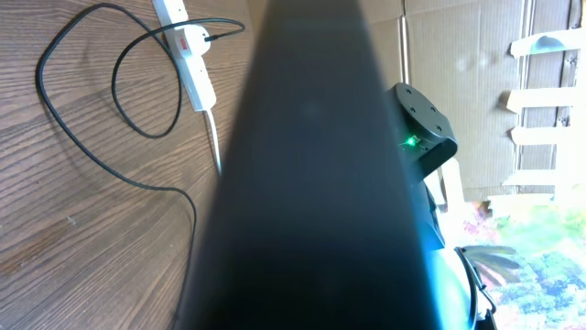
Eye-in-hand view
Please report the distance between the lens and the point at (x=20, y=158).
29.2cm
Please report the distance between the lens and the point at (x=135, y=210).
42.0cm
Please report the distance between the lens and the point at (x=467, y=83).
83.7cm
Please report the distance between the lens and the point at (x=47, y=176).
31.3cm
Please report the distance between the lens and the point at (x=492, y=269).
104.6cm
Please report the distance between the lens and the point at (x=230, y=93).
73.7cm
